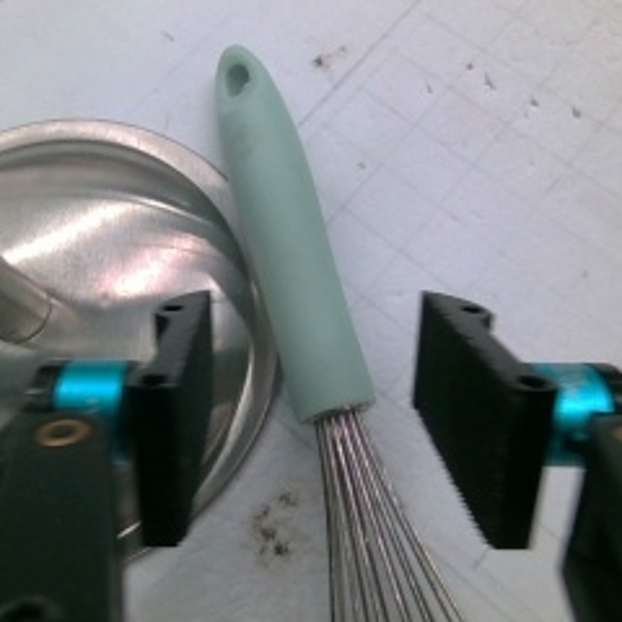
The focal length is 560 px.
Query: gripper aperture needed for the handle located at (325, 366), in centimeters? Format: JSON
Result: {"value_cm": 2.3}
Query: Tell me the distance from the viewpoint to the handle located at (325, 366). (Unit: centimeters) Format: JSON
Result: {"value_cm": 15.1}
